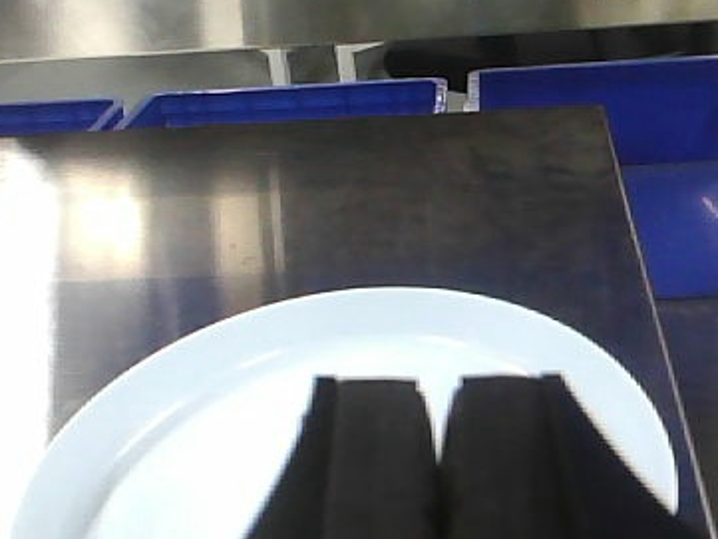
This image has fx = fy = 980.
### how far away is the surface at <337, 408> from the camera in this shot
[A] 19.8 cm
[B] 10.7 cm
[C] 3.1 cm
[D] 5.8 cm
[B] 10.7 cm

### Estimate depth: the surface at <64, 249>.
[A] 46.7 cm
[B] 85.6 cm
[A] 46.7 cm

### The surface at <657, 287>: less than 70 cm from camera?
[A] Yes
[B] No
[B] No

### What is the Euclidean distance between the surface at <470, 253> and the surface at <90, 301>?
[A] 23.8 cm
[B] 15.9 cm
[B] 15.9 cm

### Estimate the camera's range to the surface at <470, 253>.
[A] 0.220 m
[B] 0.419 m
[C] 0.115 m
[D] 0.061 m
[B] 0.419 m

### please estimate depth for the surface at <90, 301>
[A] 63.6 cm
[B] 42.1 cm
[B] 42.1 cm

